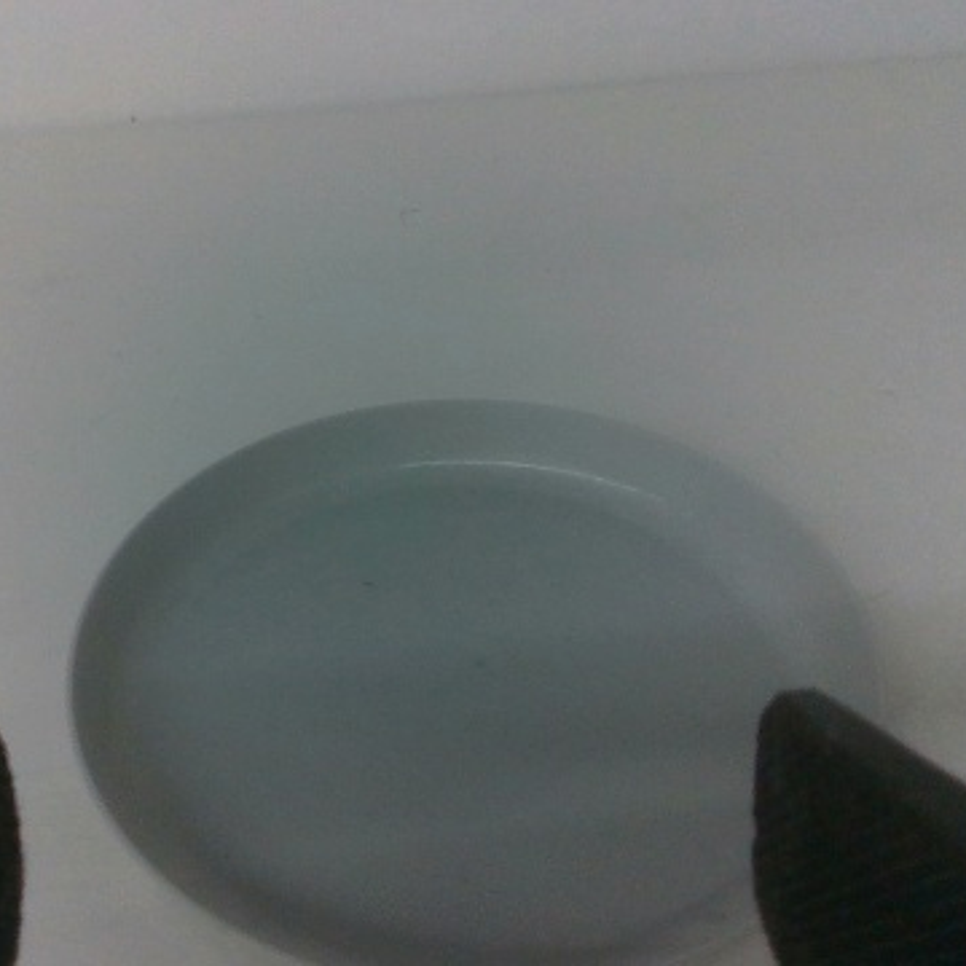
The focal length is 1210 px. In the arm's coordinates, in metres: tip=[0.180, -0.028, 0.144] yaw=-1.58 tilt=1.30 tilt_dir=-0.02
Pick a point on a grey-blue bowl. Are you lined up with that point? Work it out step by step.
Grey-blue bowl: at (438, 645)
Going straight down, the gripper lands: below the picture
Offset right in the picture ≈ 0.019 m
Offset up in the picture ≈ 0.149 m
Picture right, in the arm's axes = (cos(yaw), sin(yaw)) = (cos(-1.58), sin(-1.58)) = (-0.009, -1.000)
Picture up, in the arm's axes = (-sin(yaw), cos(yaw)) = (1.000, -0.009)
Move = offset right × picture right + offset up × picture up = 0.019 × (-0.009, -1.000) + 0.149 × (1.000, -0.009) = (0.149, -0.020) m
Target = tip + move = (0.180, -0.028) + (0.149, -0.020) = (0.329, -0.048) m
Distance to move = √(0.149² + (-0.020)²) = 0.150 m
Lined up (within 0.02 m)? 0.150 ≥ 0.02, so no
